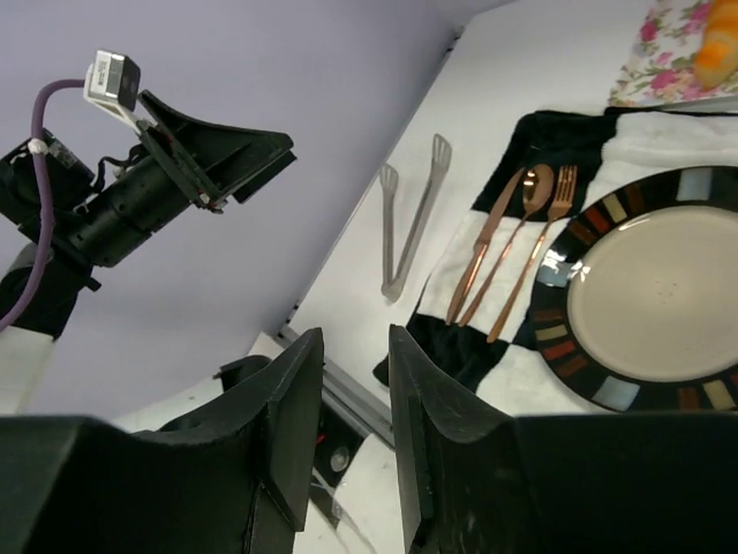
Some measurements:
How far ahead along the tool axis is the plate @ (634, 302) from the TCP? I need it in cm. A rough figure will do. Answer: 15 centimetres.
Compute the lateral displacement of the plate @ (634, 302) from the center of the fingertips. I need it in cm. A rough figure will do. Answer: Right by 23 centimetres.
